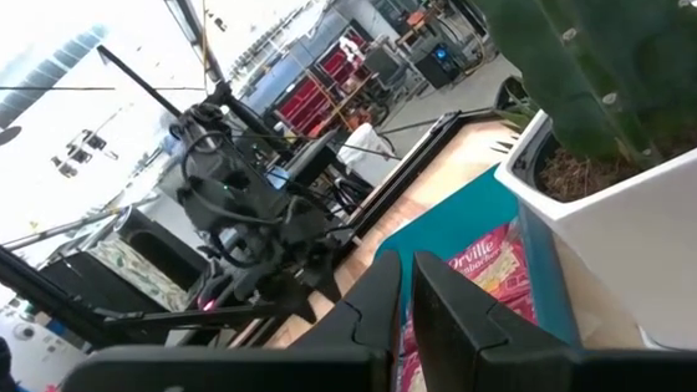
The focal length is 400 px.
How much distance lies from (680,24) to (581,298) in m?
0.216

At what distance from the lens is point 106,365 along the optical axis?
0.115ft

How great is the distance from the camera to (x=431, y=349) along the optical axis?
7.9 centimetres

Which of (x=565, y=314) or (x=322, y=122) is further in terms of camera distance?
(x=322, y=122)

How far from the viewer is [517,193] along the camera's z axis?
186 mm

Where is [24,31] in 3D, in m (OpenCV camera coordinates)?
(-2.293, -1.163, 2.966)

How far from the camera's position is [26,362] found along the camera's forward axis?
3321 millimetres

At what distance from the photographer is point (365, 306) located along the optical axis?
0.070 m

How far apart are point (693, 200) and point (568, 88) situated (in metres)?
0.067

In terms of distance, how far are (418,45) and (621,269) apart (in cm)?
436.2

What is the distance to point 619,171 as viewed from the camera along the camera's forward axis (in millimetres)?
172

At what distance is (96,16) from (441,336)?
13.024 feet

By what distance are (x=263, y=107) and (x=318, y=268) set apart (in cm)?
355.8

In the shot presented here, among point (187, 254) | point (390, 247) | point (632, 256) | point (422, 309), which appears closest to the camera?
point (422, 309)

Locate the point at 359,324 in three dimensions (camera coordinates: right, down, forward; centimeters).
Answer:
(0.2, 2.0, 6.3)

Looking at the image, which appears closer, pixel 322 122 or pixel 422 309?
pixel 422 309

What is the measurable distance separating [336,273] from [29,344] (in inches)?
152.00

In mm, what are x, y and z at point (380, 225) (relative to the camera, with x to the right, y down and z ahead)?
(60, 56, 749)

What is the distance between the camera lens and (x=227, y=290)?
3.711 feet

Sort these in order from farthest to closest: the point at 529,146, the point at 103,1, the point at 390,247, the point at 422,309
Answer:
the point at 103,1
the point at 390,247
the point at 529,146
the point at 422,309

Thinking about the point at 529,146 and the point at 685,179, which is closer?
the point at 685,179

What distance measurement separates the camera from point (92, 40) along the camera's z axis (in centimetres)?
323.2

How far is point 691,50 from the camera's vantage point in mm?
140
